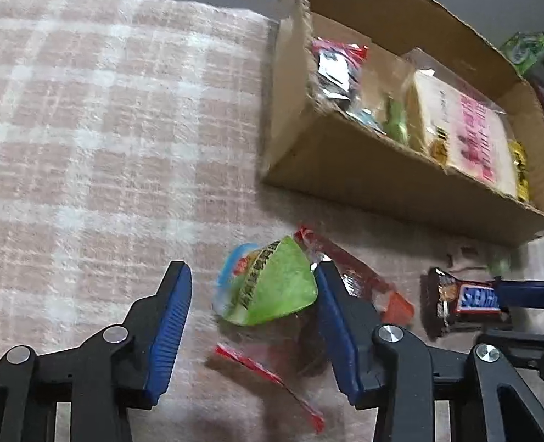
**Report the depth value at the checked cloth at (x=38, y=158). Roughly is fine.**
123mm

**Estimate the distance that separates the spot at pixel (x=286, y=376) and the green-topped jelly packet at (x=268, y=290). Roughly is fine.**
52mm

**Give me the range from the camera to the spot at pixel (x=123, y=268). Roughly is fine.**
127mm

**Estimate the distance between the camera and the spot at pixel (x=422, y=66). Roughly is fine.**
189mm

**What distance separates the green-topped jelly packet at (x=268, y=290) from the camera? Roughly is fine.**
114mm

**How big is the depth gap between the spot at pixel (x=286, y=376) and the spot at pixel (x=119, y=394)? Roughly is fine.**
75mm

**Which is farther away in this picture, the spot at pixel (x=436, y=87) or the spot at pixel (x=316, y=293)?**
the spot at pixel (x=436, y=87)

